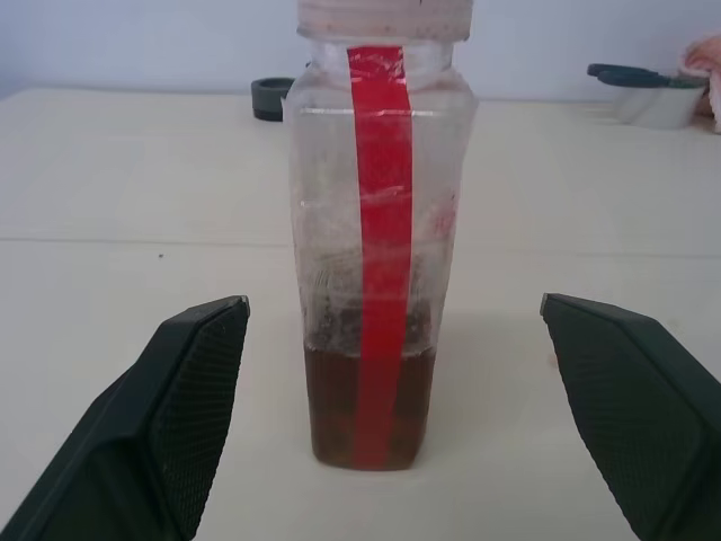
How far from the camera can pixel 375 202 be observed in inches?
4.48

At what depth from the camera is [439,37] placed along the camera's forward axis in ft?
0.34

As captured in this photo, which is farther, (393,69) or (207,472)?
(393,69)

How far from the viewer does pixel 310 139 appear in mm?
110

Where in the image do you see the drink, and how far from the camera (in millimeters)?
[366,407], 153 millimeters

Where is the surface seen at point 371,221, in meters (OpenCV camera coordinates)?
(0.003, -0.013, 0.117)

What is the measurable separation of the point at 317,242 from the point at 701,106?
2.084 feet

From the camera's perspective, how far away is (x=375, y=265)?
12.3 centimetres

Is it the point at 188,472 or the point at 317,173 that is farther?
the point at 317,173

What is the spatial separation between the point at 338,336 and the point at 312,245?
0.104 feet

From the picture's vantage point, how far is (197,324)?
0.252 ft

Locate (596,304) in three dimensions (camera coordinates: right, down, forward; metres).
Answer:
(0.047, 0.006, 0.088)

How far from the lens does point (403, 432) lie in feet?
0.53

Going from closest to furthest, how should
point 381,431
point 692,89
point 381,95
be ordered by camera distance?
point 381,95
point 381,431
point 692,89

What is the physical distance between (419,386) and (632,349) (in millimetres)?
89

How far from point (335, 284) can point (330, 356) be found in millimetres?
28

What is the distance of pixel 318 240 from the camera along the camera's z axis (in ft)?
0.40

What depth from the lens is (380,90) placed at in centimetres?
10.4
